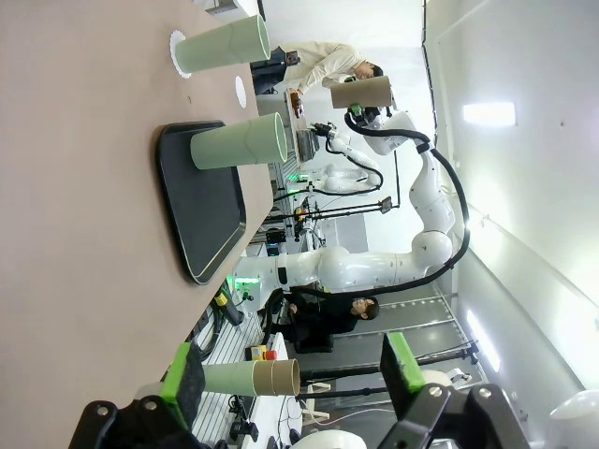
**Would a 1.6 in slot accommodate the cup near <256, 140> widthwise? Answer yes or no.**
No

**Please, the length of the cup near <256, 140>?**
About 6.6 in

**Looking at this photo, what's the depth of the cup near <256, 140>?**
About 21.1 in

